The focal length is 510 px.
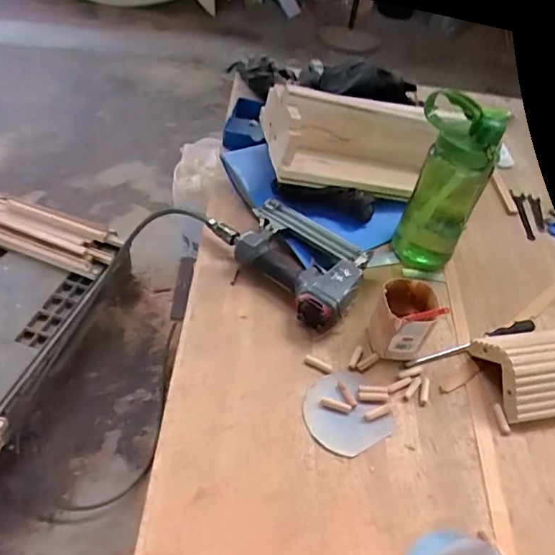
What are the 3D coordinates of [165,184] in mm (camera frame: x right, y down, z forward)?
(-475, -393, 2145)

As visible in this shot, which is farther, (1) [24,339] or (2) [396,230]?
(1) [24,339]

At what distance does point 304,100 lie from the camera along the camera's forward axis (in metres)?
0.916

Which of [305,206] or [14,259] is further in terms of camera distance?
[14,259]

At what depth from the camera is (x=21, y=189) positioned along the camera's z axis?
209.2 centimetres

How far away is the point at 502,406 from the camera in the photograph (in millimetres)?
698

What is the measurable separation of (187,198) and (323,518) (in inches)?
45.63

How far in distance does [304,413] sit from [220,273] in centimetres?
27.3

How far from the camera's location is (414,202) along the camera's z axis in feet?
2.783

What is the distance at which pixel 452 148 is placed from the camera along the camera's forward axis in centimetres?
75.8

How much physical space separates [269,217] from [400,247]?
0.777 ft

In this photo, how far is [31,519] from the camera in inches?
47.99

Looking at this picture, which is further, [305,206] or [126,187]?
[126,187]

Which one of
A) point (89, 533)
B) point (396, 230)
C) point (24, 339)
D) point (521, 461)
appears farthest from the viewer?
point (24, 339)

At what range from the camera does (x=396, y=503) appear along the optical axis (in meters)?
0.598

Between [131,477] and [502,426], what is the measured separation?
99.2cm

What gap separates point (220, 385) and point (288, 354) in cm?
10.9

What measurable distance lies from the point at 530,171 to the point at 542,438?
0.672 metres

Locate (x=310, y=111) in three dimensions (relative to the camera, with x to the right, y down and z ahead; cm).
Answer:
(6.0, -30.2, 92.4)

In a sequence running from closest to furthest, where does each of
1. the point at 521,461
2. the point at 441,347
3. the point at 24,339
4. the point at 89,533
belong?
1. the point at 521,461
2. the point at 441,347
3. the point at 89,533
4. the point at 24,339

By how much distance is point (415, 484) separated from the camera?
2.023 feet

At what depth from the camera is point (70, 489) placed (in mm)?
1286

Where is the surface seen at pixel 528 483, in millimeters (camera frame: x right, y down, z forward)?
(310, 254, 635)
